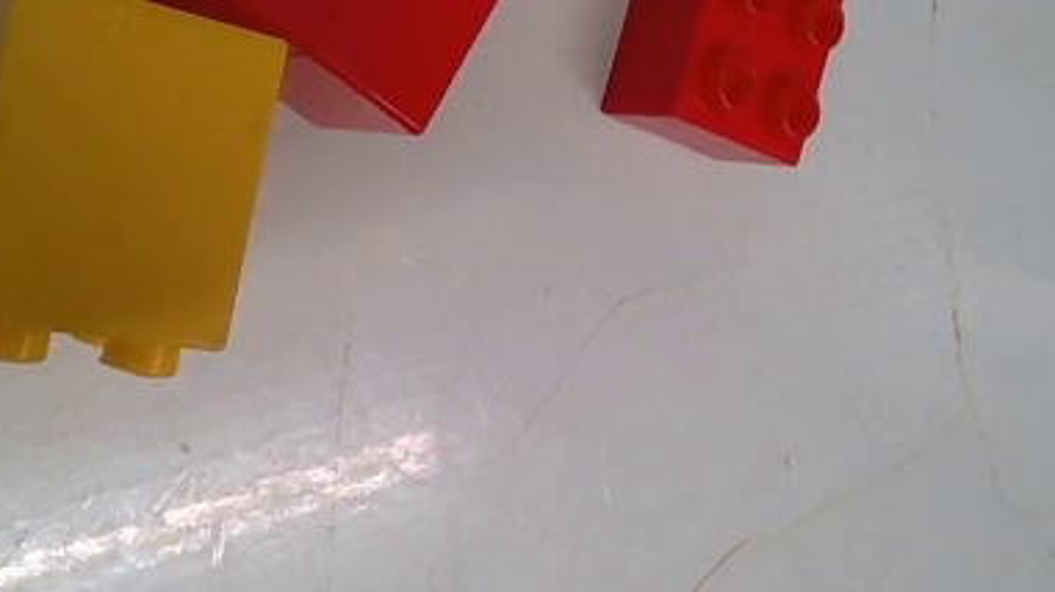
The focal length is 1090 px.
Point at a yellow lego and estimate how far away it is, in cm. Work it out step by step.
Position in the image: (109, 114)
Opposite edges: (68, 334), (136, 0)
Size in the image = sqrt((136 - 68)**2 + (334 - 0)**2) = 341 px
True size ~ 3.8 cm
Depth = focal length * true size / size in the image = 1090 * 3.8 / 341 = 12.1 cm
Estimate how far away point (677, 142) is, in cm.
20.1
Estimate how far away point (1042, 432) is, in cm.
28.1
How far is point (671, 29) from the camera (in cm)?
18.3
